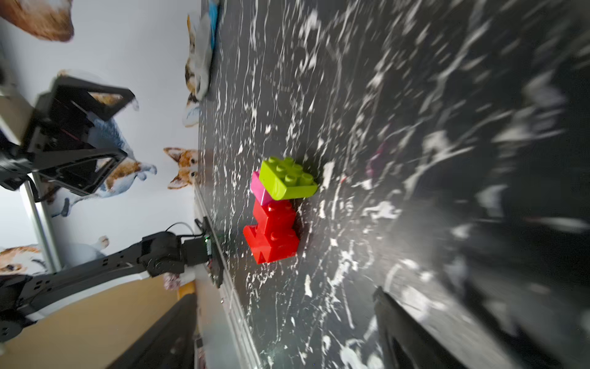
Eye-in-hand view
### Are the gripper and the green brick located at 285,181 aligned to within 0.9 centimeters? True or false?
False.

